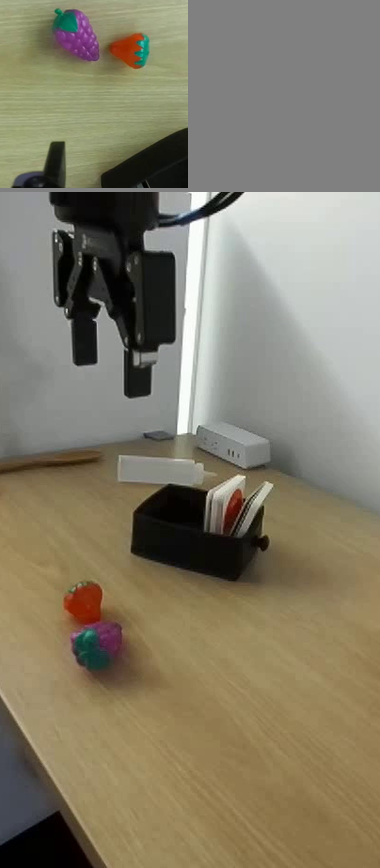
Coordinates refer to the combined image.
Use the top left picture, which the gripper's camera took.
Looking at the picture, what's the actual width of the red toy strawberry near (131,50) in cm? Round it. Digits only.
5
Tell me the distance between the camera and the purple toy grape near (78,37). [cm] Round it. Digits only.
37
